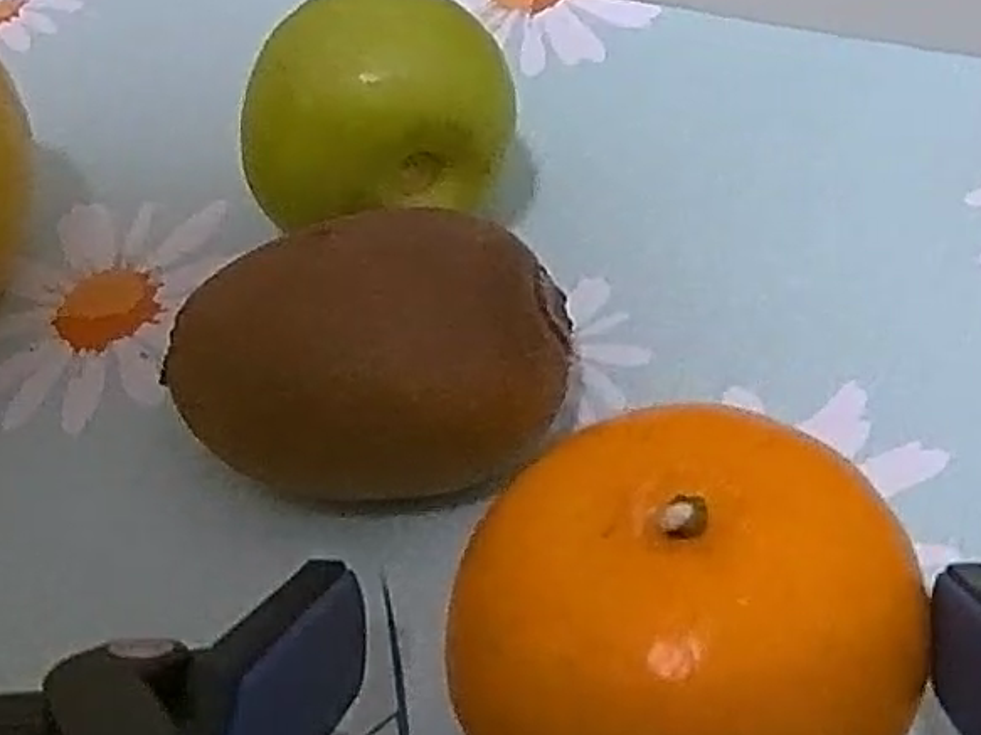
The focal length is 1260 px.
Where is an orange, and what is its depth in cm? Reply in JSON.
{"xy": [692, 618], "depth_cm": 11.9}
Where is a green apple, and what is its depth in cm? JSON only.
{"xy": [374, 101], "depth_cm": 21.6}
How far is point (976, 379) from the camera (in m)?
0.219
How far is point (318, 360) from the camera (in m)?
0.188
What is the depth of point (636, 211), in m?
0.253
